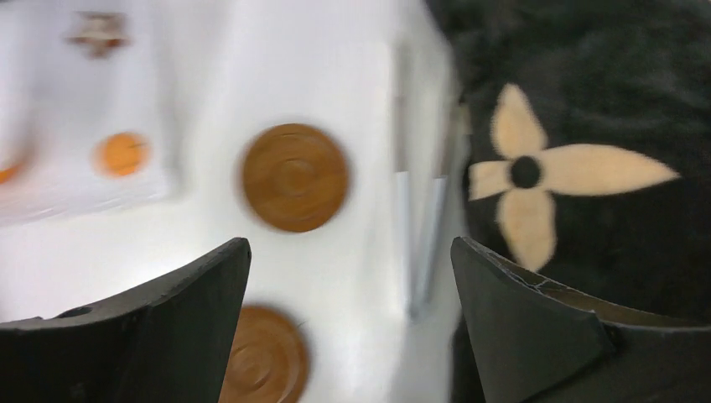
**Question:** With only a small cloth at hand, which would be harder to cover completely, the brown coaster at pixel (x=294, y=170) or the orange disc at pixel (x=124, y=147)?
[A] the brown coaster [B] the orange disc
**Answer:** A

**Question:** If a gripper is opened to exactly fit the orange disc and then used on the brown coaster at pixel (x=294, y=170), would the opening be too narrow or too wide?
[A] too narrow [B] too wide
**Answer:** A

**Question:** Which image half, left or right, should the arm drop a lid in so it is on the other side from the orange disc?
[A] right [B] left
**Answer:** A

